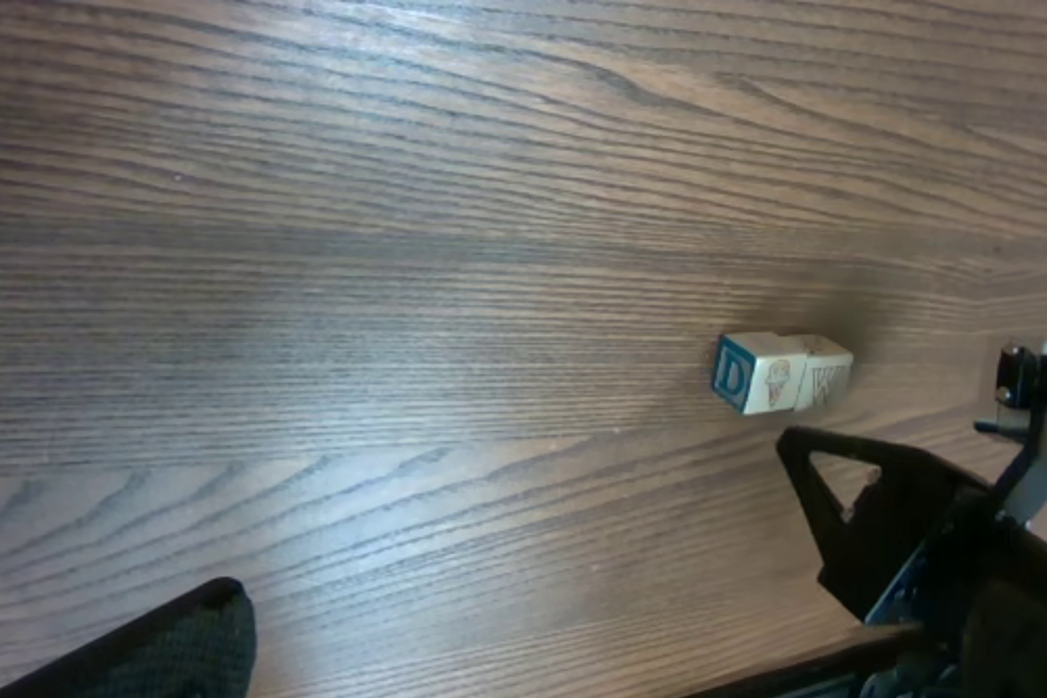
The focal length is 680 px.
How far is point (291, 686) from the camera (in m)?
0.31
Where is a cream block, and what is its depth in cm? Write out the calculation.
Position in the image: (816, 377)
Edges: (711, 373), (849, 373)
Size in pixels = 849 - 711 = 138 px
Real size ≈ 6.9 cm
Distance = focal length * real size / size in pixels = 680 * 6.9 / 138 = 34.0 cm
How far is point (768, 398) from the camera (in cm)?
31.9
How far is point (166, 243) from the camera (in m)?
0.22
